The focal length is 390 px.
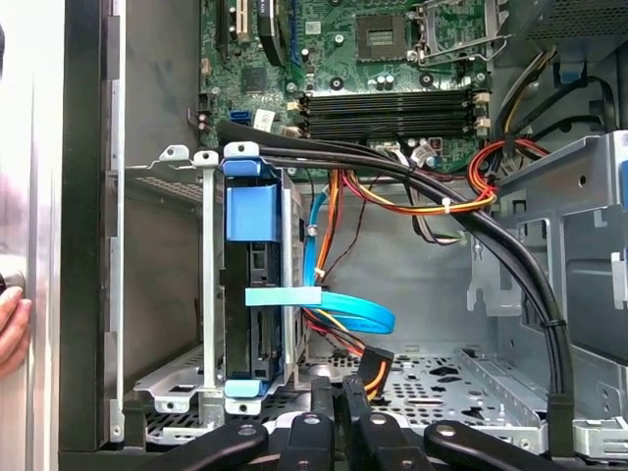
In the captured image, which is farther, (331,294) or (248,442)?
(331,294)

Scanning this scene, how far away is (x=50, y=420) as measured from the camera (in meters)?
0.358

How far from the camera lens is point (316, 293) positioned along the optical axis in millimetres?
173

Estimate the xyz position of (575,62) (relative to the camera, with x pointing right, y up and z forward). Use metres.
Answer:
(0.217, 0.148, 0.319)

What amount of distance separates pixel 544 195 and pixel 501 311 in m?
0.086

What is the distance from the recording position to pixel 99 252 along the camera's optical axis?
17.7 cm

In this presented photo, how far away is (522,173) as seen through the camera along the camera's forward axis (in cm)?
24.7

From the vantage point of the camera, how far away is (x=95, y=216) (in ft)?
0.580

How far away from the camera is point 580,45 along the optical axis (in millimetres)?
296

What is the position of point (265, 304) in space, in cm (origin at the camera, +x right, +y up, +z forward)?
(-2.2, -2.9, 17.5)

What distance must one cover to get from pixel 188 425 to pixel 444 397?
14.4cm

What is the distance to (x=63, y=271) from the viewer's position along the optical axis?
176 mm

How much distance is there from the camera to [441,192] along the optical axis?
24.7cm

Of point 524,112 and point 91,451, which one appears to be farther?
point 524,112

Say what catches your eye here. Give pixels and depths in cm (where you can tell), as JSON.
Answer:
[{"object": "orange-red power lead", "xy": [372, 369]}, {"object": "disk", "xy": [235, 339], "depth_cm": 18.8}, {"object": "light-blue data cable", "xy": [342, 308]}]

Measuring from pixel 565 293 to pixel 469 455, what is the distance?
0.498 ft

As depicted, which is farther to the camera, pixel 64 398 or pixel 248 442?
pixel 64 398

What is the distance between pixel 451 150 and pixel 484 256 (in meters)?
0.097
